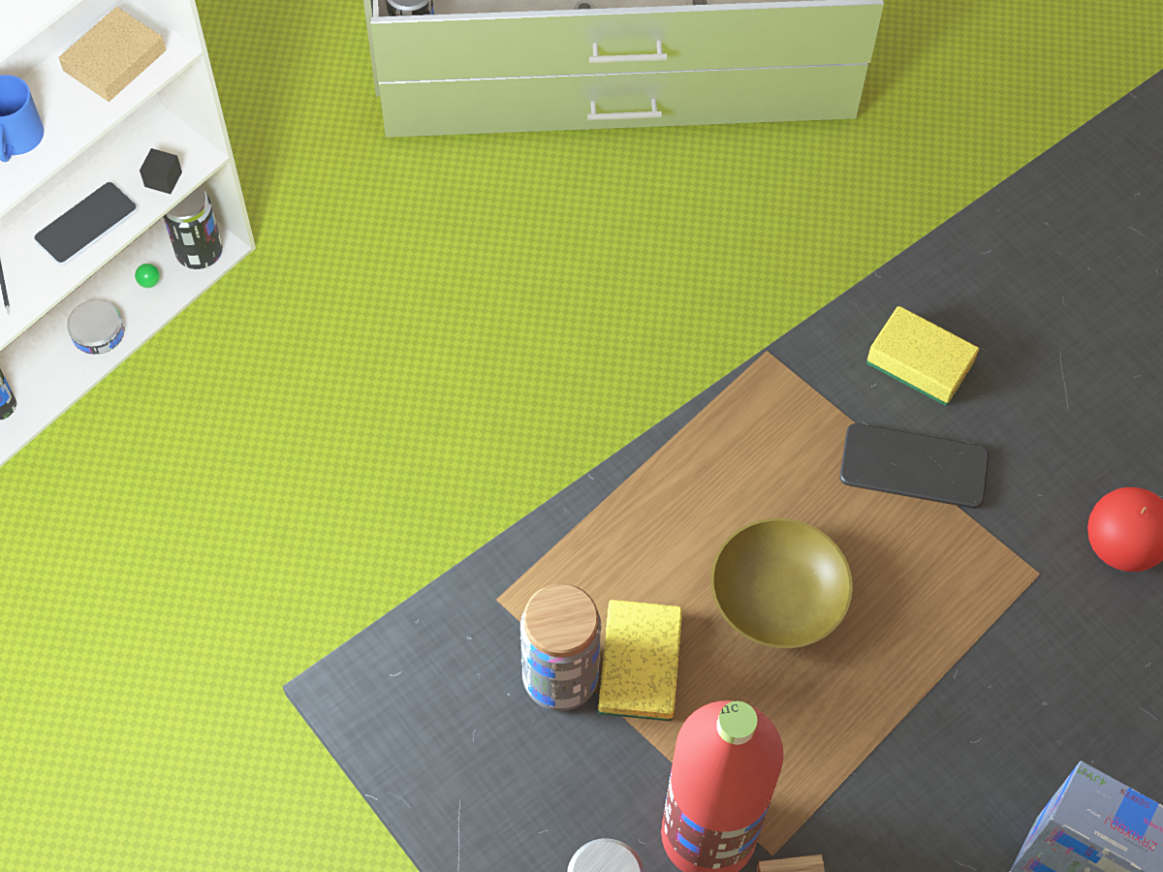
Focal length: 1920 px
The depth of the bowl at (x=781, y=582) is 1.89 m.
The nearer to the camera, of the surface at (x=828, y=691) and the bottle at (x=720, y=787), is the bottle at (x=720, y=787).
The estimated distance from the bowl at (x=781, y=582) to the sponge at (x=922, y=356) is 0.29 m.
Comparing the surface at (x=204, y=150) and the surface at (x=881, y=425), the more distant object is the surface at (x=204, y=150).
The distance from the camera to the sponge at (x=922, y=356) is 1.98 m.
